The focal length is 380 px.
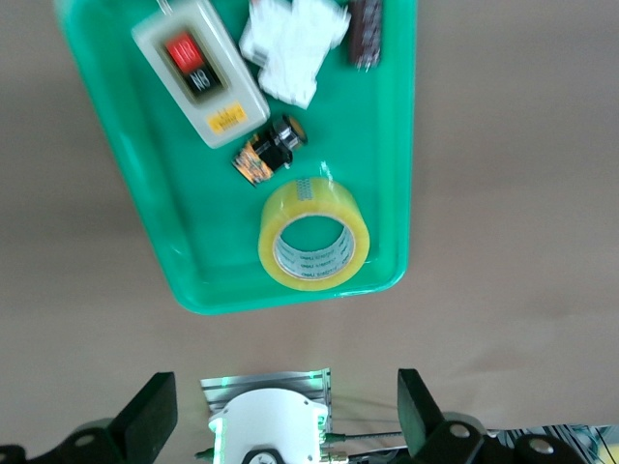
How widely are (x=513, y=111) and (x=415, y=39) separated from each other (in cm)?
12.5

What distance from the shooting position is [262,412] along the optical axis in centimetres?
54.6

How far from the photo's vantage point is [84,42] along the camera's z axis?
279 millimetres

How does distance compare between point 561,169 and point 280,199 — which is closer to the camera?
point 280,199

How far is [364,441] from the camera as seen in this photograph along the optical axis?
67.9 centimetres

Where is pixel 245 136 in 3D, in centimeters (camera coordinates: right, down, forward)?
(-6.3, -9.3, 34.8)

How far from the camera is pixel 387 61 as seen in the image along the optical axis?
0.32 m

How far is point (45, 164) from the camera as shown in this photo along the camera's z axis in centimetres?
35.3

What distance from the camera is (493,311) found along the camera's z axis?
0.52 metres

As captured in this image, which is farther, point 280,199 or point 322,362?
point 322,362

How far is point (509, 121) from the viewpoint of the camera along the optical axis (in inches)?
14.49

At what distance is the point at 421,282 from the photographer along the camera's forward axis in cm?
47.8

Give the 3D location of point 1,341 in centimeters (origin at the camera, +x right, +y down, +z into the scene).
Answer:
(-39.6, 13.4, 47.3)

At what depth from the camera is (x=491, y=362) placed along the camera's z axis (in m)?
0.58

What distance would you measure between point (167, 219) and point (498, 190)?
355 millimetres

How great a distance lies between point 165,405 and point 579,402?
79.3cm

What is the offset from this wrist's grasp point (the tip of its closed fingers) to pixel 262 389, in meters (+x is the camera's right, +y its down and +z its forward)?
(-0.066, 0.171, 0.405)

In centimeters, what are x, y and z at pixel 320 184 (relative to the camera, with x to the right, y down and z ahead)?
(0.8, -5.2, 37.2)

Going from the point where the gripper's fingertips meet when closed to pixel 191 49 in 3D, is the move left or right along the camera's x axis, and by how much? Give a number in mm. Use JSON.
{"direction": "left", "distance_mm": 77}

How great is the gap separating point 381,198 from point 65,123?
0.31m

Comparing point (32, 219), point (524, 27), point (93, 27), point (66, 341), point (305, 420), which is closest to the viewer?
point (93, 27)

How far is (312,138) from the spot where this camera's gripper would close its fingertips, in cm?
25.0

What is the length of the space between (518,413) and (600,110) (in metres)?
0.55

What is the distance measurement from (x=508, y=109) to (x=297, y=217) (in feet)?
0.76

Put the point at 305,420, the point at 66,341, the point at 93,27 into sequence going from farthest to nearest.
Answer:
1. the point at 305,420
2. the point at 66,341
3. the point at 93,27

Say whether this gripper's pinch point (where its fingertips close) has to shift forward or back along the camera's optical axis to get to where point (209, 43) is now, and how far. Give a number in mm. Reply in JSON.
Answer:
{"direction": "forward", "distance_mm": 101}

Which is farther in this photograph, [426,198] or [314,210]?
[426,198]
